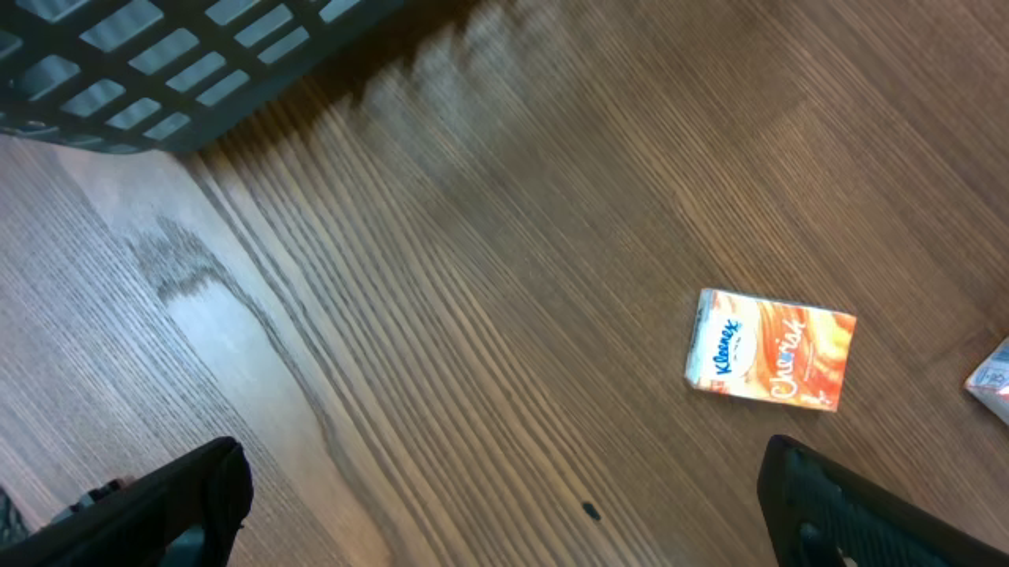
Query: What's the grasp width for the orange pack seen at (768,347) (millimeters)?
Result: Approximately 50 millimeters
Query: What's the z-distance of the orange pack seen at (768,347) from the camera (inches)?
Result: Approximately 10.1 inches
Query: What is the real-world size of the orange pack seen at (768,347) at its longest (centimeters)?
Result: Approximately 7.4 centimeters
